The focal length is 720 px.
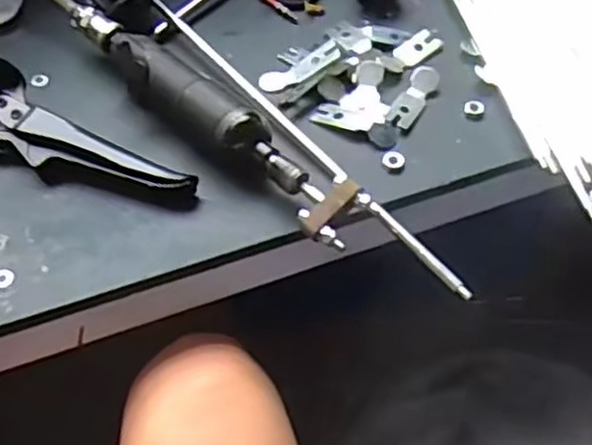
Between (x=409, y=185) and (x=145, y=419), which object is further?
(x=409, y=185)

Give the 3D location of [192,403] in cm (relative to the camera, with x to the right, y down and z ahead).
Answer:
(-6.1, 10.7, 41.9)

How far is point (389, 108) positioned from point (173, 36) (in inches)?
6.98

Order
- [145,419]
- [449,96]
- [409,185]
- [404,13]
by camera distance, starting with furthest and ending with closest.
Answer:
[404,13] → [449,96] → [409,185] → [145,419]

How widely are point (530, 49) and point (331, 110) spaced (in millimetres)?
164

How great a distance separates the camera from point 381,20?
0.581m

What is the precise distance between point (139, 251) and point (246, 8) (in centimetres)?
24.6

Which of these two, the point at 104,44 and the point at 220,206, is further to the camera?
the point at 104,44

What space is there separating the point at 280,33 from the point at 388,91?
0.106 m

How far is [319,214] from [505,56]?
219mm

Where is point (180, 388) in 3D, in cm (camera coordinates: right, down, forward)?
(-6.9, 10.0, 42.6)

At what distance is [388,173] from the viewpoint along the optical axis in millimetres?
480

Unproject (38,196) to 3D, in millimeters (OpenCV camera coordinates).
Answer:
(-164, -16, 462)

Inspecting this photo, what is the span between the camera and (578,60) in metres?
0.539

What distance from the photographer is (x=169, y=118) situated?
49.3 cm

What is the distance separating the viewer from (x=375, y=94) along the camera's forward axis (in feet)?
1.717

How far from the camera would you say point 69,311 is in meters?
0.421

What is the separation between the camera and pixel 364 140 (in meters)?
0.497

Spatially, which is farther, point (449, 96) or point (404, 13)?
point (404, 13)

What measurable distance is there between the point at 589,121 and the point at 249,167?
239mm

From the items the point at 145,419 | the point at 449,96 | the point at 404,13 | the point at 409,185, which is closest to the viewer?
the point at 145,419

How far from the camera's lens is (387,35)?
56.5 centimetres

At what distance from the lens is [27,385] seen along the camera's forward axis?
83.4 cm
